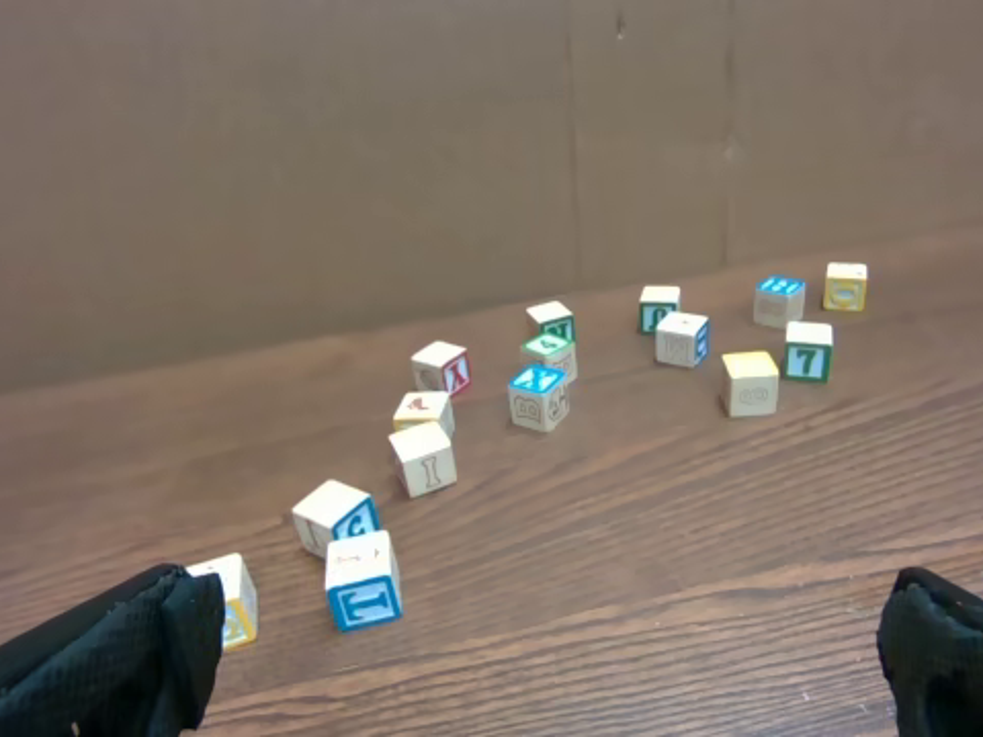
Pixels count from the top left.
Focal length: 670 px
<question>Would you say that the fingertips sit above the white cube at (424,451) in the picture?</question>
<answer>Nope.</answer>
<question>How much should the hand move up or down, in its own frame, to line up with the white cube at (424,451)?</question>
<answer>13.9 cm down.</answer>
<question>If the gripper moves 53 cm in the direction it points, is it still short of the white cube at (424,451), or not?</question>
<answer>Nope.</answer>
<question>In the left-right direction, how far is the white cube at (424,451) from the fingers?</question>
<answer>5.7 cm left.</answer>
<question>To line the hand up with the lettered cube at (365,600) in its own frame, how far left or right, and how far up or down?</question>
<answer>7.3 cm left / 15.7 cm down.</answer>
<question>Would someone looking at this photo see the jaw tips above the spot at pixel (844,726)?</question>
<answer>Yep.</answer>
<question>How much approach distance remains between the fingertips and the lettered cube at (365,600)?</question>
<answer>15.6 cm.</answer>
